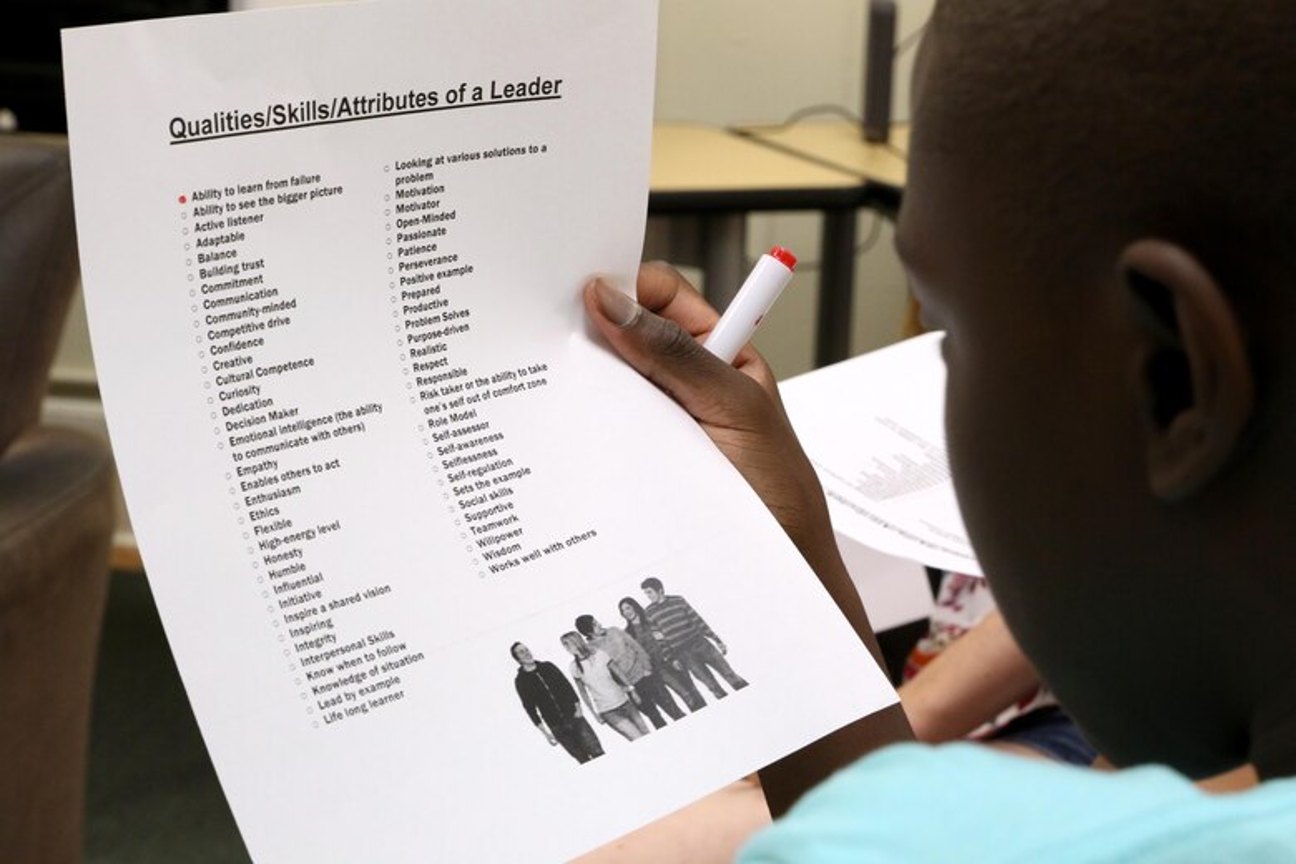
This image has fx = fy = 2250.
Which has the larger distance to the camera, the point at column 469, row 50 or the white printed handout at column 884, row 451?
white printed handout at column 884, row 451
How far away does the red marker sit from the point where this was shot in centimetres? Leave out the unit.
102.8
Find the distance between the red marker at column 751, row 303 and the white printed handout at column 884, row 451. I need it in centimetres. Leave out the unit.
22.3
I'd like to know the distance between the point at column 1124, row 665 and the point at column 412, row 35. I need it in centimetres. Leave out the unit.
37.6
